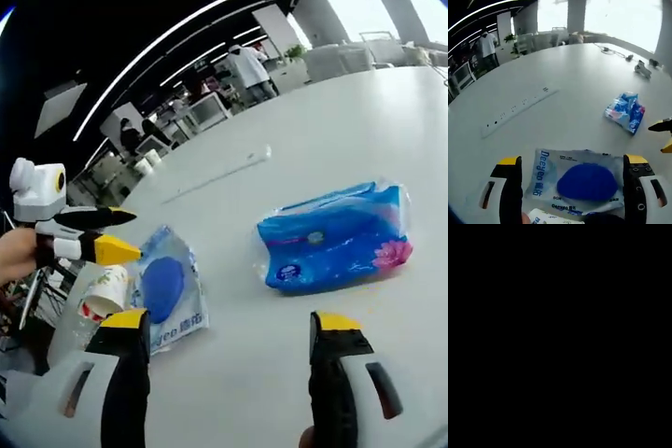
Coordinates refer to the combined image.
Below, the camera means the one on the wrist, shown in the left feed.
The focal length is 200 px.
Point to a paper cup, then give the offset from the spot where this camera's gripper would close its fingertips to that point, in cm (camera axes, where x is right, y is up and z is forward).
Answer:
(106, 291), offset (-19.2, -4.4, 12.2)

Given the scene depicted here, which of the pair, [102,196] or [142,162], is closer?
[142,162]

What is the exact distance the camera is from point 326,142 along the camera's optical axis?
11.20 inches

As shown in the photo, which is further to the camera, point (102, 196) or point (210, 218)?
point (102, 196)

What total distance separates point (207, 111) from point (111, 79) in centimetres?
292.2

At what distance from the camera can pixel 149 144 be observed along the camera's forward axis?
2.58m

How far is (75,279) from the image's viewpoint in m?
0.65

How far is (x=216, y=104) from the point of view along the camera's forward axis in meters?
2.10

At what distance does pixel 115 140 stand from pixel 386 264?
5.56 meters

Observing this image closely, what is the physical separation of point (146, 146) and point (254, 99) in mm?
1669

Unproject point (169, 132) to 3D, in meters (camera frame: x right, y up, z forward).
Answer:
(-1.003, 1.668, 3.245)

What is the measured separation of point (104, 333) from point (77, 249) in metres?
0.11

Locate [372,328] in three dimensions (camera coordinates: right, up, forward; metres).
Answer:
(0.107, -0.075, 0.096)

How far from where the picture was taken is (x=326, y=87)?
521 mm

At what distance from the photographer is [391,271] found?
0.371 feet

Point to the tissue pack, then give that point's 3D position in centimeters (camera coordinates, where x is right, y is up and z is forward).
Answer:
[335, 238], at (9.6, -1.2, 15.0)

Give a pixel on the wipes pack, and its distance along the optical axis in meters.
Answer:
(167,290), 0.234 meters

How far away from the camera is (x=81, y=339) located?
0.794ft

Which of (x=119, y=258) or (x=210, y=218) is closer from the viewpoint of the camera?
(x=119, y=258)

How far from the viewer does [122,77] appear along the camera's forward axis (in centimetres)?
302.3
